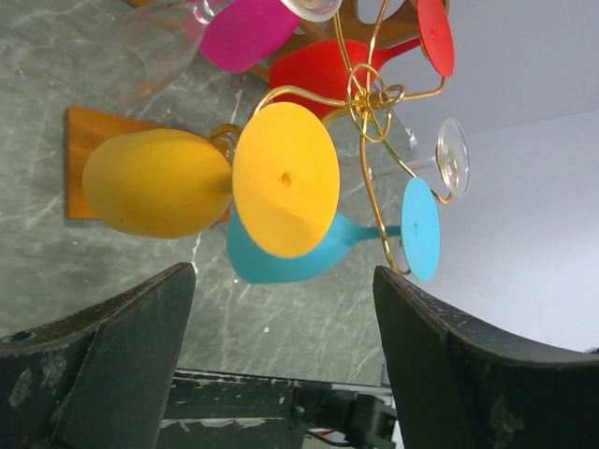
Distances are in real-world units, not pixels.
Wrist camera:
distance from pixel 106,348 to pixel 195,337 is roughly 45.2 cm
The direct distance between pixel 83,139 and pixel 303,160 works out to 32.2 cm.
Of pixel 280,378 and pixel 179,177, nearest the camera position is pixel 179,177.
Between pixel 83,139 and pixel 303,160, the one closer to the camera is pixel 303,160.
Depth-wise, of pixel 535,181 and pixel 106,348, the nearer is pixel 106,348.
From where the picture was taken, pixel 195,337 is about 50.8 cm away.
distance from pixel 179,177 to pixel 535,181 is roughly 93.3 cm
